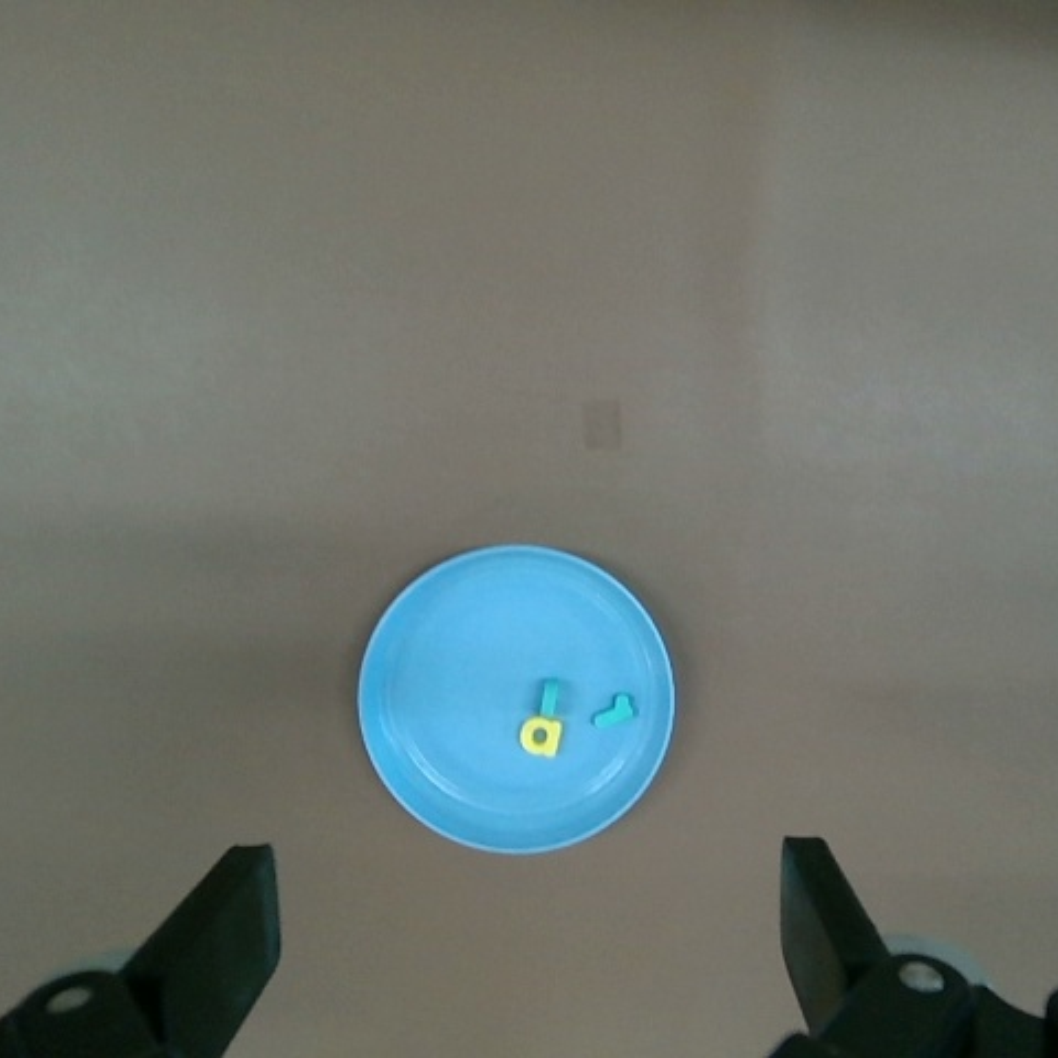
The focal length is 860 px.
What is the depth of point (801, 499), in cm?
55.0
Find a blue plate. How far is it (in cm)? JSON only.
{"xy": [501, 622], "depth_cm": 54.8}
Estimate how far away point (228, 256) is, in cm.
52.4
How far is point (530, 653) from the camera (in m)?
0.551
